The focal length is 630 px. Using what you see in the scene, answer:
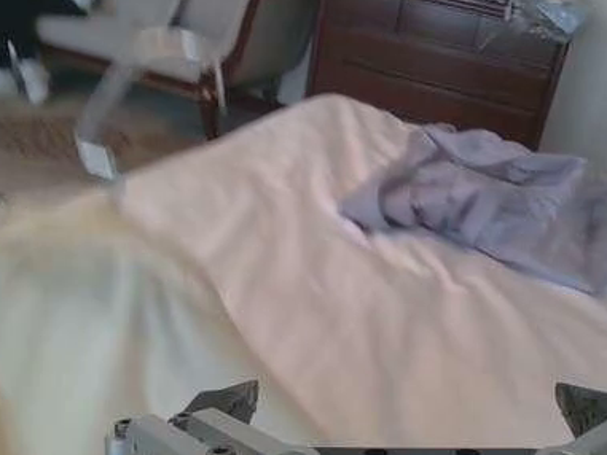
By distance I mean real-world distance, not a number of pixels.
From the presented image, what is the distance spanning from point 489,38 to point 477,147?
1.86 m

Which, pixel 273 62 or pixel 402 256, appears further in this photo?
pixel 273 62

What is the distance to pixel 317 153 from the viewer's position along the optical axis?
3.783 feet

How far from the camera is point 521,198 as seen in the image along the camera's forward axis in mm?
890

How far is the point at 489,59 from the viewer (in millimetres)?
2704

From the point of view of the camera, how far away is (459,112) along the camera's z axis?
282.9cm

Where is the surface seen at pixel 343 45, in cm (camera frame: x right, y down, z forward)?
(19.2, -85.2, 294.9)

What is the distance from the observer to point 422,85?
9.387 ft

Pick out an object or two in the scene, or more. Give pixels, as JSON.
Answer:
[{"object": "blurred pale mass", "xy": [3, 344]}]

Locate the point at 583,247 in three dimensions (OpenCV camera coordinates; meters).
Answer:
(0.407, 0.029, 0.866)

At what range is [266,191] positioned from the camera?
3.178 ft

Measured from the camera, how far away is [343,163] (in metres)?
1.15

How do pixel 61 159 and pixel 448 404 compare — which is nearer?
pixel 448 404

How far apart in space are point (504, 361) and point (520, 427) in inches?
3.83

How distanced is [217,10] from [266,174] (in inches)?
105.31

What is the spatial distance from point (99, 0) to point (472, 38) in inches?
81.54

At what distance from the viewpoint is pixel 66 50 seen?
10.559 ft

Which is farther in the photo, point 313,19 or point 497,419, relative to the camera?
point 313,19
